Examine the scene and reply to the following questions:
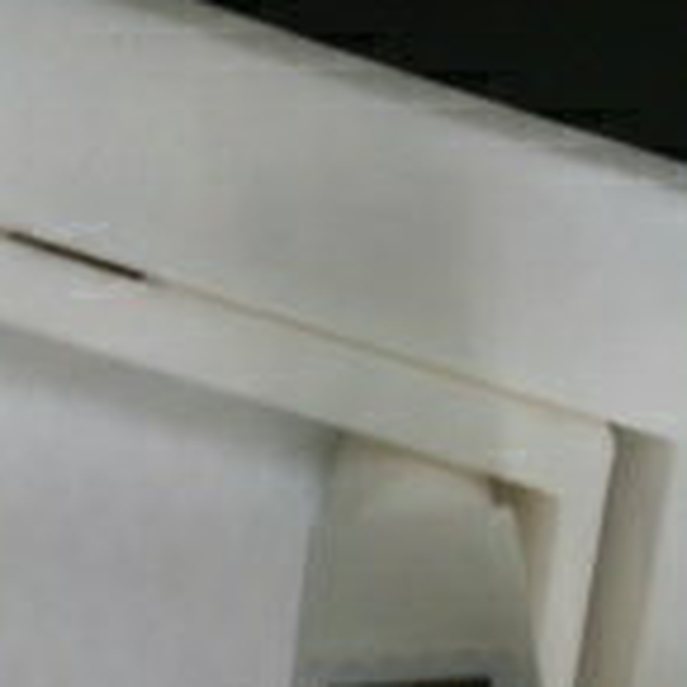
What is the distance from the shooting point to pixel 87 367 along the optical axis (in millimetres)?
139

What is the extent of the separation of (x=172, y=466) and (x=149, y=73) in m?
0.05

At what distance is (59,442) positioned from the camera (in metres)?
0.14

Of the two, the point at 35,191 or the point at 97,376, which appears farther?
the point at 97,376

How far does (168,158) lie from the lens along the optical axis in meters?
0.11

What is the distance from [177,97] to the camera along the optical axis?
0.11 m

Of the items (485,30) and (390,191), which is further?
(485,30)

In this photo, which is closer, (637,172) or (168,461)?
(637,172)

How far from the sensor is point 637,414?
0.11 meters

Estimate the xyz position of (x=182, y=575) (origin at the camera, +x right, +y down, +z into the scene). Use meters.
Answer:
(-0.031, 0.025, 0.145)

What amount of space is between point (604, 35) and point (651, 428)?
4.1 centimetres

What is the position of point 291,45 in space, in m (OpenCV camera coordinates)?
(-0.008, -0.025, 0.115)

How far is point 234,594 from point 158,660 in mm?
17

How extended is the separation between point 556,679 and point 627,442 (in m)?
0.02

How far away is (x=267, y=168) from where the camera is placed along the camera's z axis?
0.349 ft

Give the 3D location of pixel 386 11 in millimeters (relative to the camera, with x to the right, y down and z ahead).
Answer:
(7, -32, 129)

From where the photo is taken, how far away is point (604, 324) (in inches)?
4.23

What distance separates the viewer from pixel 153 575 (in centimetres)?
14.5

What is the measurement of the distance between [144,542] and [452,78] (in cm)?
7.5

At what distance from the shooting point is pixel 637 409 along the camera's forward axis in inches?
4.29

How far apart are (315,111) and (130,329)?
32mm
